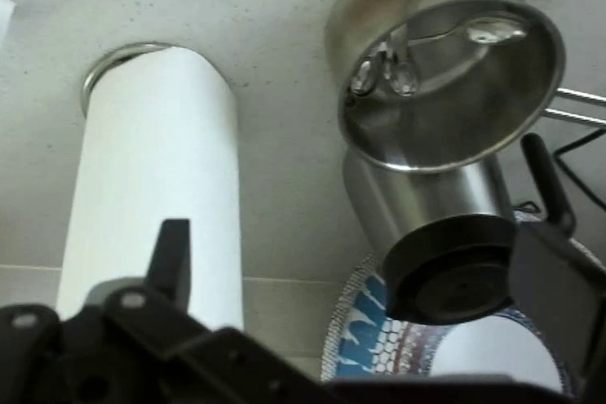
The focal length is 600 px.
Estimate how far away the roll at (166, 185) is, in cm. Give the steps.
Actual span ≈ 12.6 cm
Opposite edges: (77, 180), (238, 190)
Span in pixels = sqrt((238 - 77)^2 + (190 - 180)^2) = 161 px
Depth = focal length * actual span / span in pixels = 600 * 12.6 / 161 = 47.0 cm
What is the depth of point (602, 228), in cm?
75.2
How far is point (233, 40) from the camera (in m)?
0.520
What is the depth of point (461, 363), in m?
0.676
